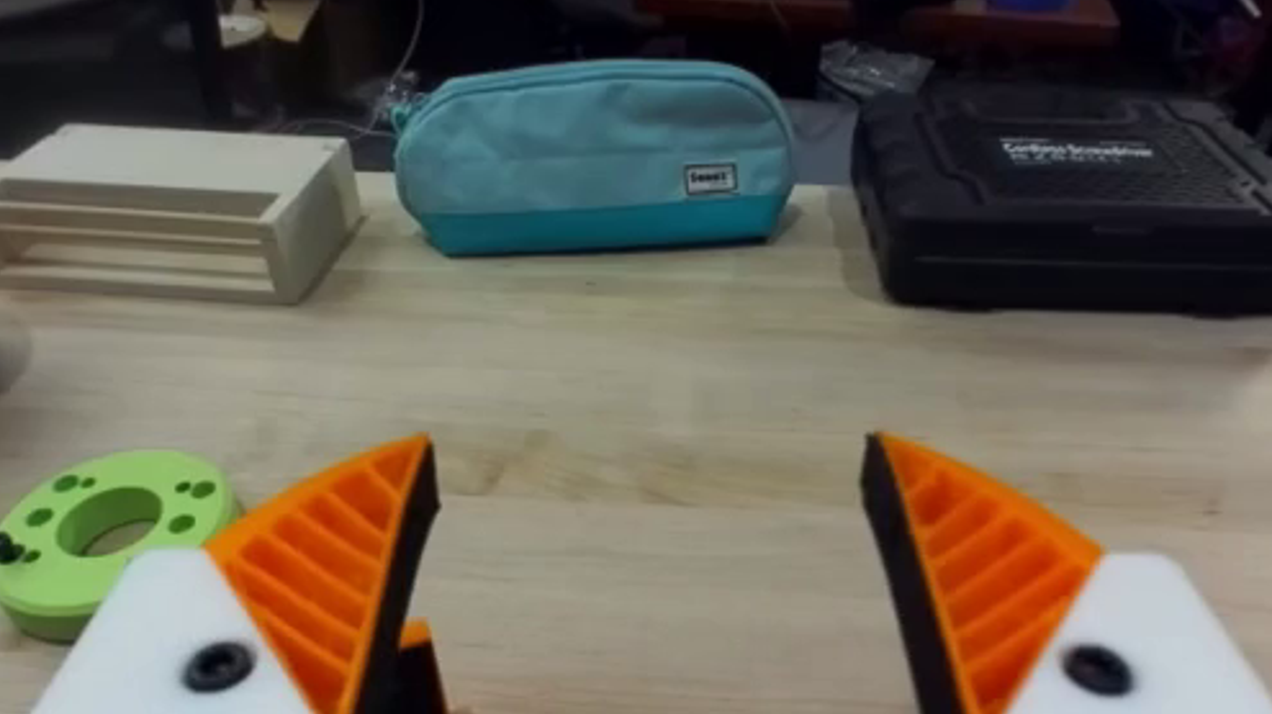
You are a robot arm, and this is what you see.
Find the true width of the teal pouch.
106mm

what length is the teal pouch
235mm

What's the range from the camera to the black case?
492mm

Camera distance of the teal pouch?
543mm

How far would I have to move to get from the teal pouch at pixel [594, 150] to the black case at pixel [1083, 196] in a straight line?
266mm

